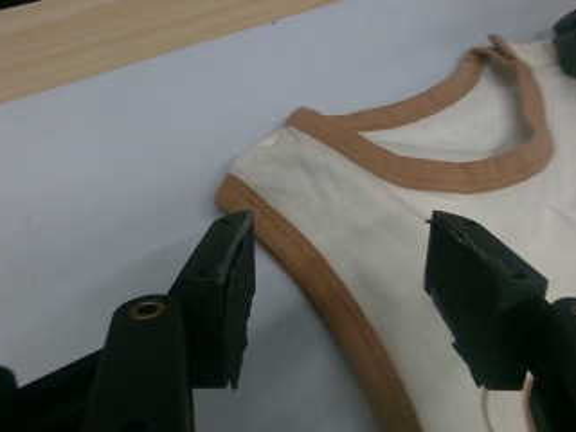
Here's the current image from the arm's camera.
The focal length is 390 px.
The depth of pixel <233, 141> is 16.7 centimetres.
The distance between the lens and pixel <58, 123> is 16.6 centimetres.
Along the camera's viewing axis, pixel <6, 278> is 13.4 centimetres out.
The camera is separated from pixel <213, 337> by 7.2 centimetres.
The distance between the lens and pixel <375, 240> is 14.8 centimetres.
